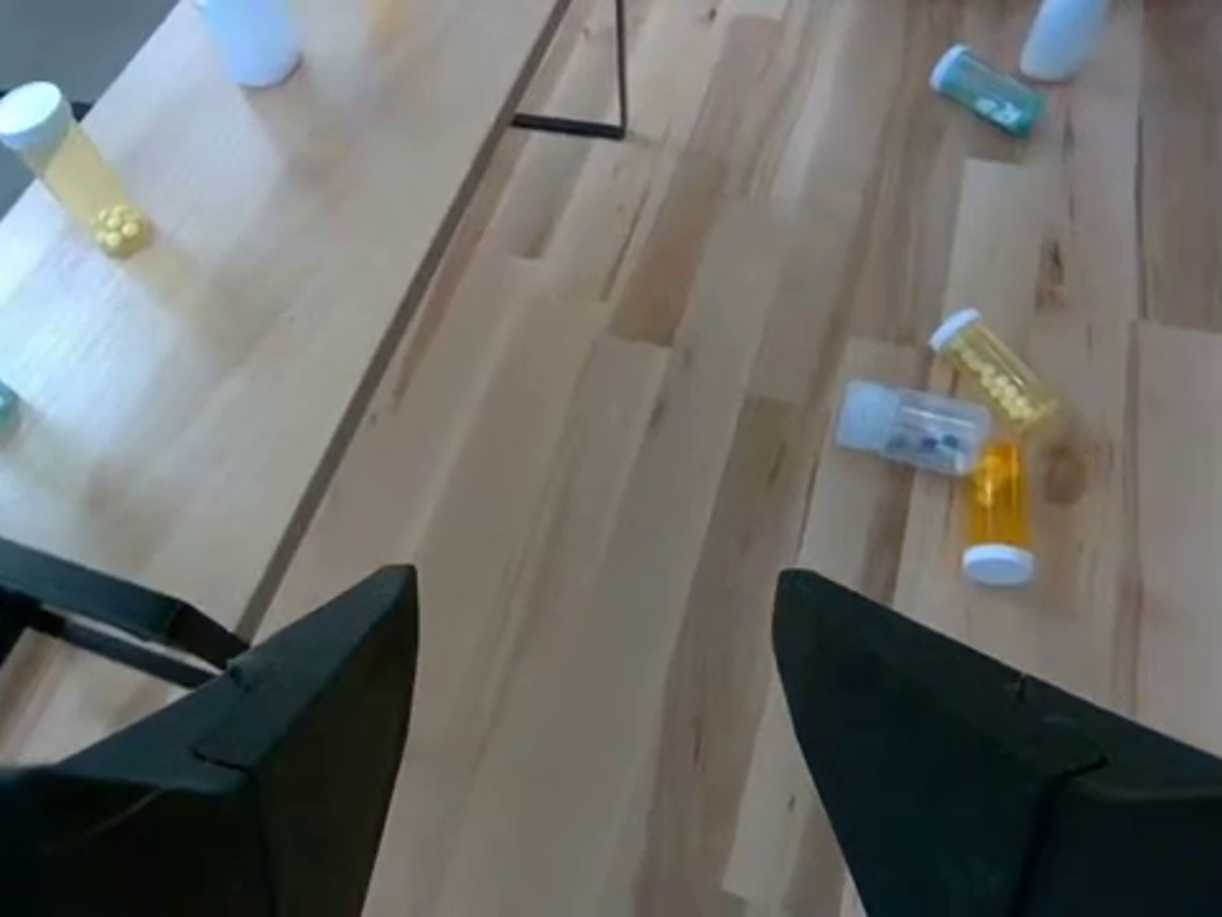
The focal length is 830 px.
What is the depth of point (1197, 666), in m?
0.340
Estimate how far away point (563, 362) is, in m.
0.456
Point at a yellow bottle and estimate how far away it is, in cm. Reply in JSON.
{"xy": [36, 128], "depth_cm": 28.1}
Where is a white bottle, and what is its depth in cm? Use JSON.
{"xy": [1067, 47], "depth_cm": 48.6}
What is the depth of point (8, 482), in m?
0.285
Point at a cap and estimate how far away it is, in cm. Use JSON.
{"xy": [999, 564], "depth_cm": 35.1}
